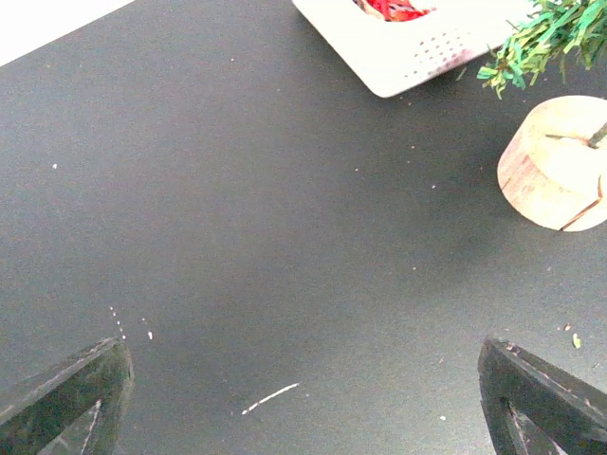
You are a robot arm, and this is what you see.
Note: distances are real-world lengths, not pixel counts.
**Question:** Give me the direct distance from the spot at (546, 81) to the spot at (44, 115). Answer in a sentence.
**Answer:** From the spot at (546, 81) to the spot at (44, 115) it is 0.514 meters.

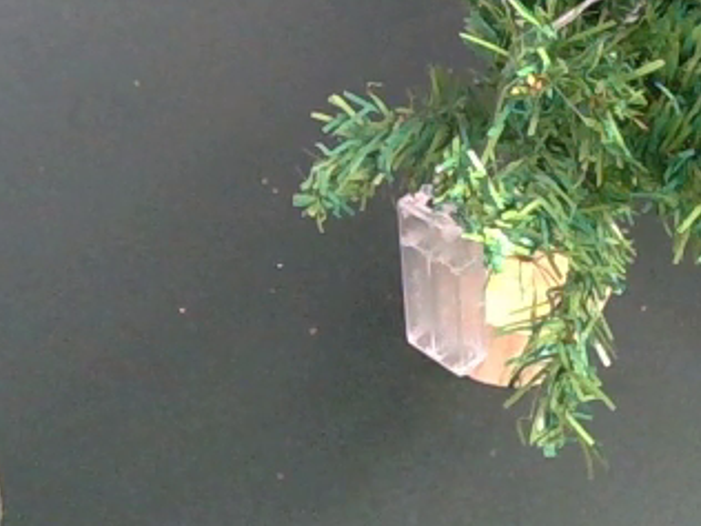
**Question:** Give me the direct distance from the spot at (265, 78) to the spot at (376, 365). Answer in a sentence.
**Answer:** From the spot at (265, 78) to the spot at (376, 365) it is 0.215 meters.

